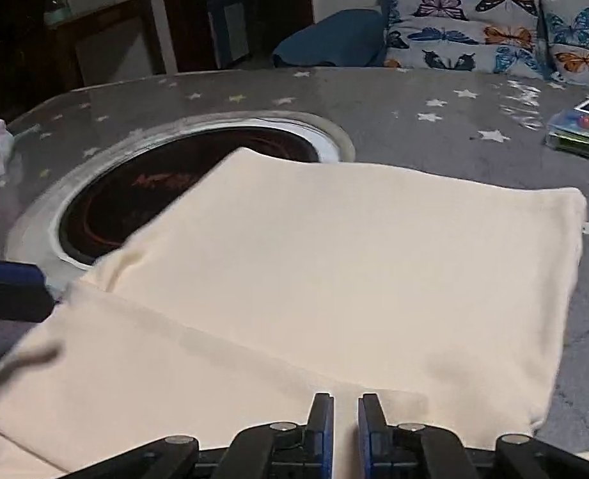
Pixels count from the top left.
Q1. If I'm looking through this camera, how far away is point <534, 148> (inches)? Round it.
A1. roughly 15 inches

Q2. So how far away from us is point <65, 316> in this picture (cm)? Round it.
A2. roughly 26 centimetres

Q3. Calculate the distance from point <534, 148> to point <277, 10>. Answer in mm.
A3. roughly 3569 millimetres

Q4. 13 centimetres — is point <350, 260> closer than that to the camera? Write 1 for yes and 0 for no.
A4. 0

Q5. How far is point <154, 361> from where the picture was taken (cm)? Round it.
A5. roughly 22 centimetres

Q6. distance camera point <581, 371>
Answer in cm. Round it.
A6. roughly 18 centimetres

